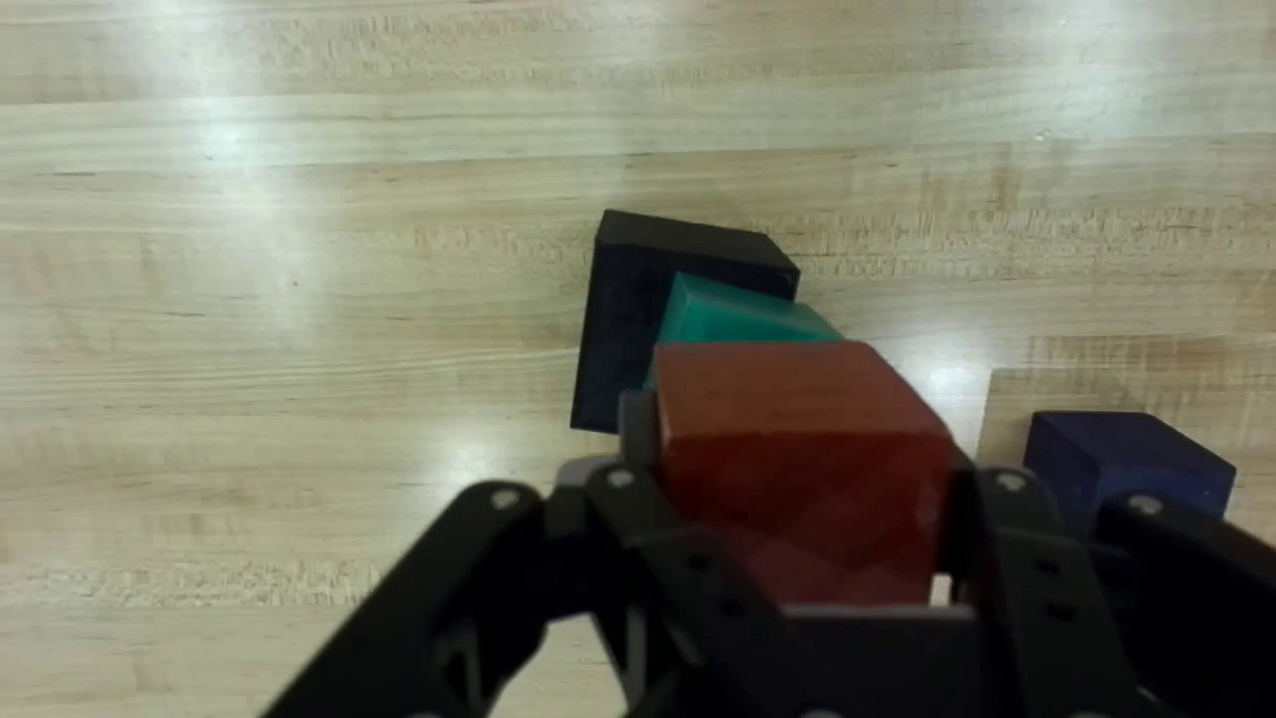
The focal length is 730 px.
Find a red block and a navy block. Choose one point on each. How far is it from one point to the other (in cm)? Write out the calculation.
Red block: pixel (802, 469), depth: about 12.9 cm
Navy block: pixel (1131, 453), depth: about 27.8 cm
Gap in the image plane: about 15.9 cm
Depth gap = 27.8 - 12.9 = 14.9 cm
Straight-line distance = sqrt(gap in the image plane^2 + depth gap^2) = sqrt(15.9^2 + 14.9^2) = 21.8 cm
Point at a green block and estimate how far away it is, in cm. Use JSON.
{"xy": [749, 318], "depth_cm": 19.1}
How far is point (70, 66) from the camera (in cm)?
28.1
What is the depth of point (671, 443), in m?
0.129
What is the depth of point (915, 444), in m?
0.129
